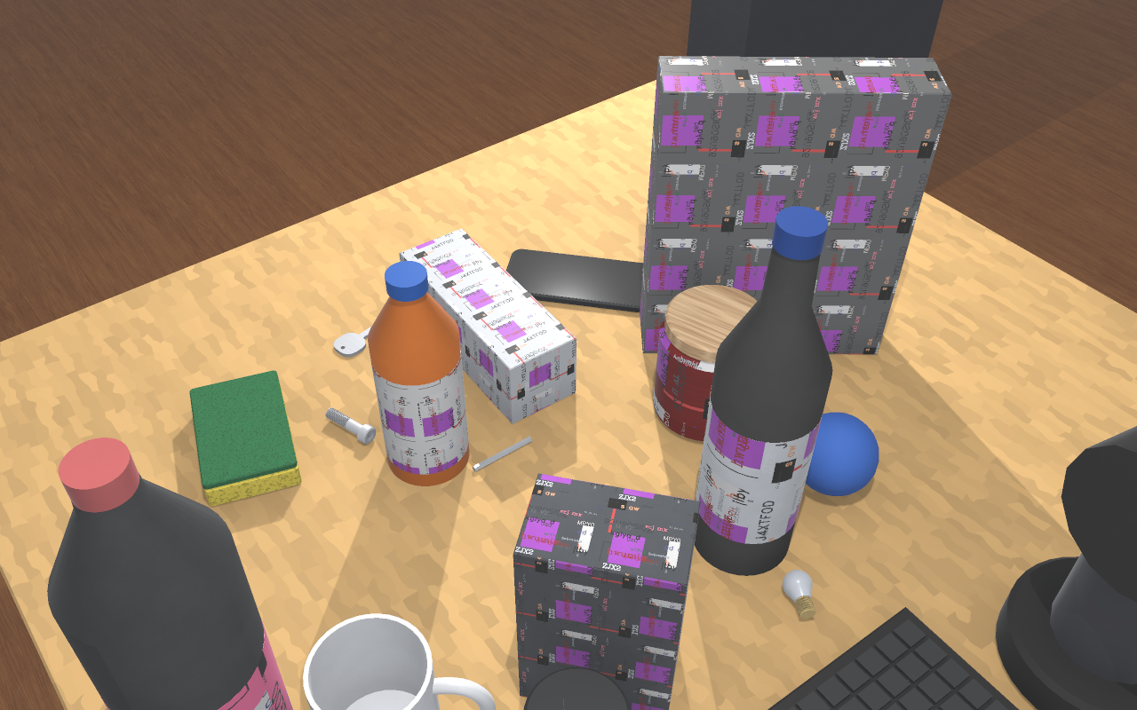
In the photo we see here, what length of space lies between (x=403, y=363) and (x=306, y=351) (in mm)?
241

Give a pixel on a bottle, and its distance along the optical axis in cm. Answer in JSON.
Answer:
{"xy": [418, 381], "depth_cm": 77.4}

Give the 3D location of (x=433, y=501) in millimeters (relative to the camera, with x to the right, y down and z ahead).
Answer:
(-107, 117, 844)

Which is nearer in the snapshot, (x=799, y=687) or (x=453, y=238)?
(x=799, y=687)

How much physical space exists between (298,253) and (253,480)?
31.6 centimetres

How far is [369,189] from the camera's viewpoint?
2.59 m

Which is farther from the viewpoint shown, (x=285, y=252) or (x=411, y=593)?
(x=285, y=252)

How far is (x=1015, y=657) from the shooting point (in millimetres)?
720

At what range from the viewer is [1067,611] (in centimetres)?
70.3

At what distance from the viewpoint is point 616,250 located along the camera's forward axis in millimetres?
1082

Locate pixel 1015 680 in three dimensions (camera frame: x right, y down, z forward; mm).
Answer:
(307, 223, 725)

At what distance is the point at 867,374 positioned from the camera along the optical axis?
953mm

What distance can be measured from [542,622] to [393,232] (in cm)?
56.0

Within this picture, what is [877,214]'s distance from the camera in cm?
86.3

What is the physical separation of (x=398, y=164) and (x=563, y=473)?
1937mm

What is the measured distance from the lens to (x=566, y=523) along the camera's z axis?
2.053 feet

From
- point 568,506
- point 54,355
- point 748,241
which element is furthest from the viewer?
point 54,355

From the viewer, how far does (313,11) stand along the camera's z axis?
10.744ft

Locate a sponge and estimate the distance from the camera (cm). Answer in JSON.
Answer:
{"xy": [243, 438], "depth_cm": 85.4}
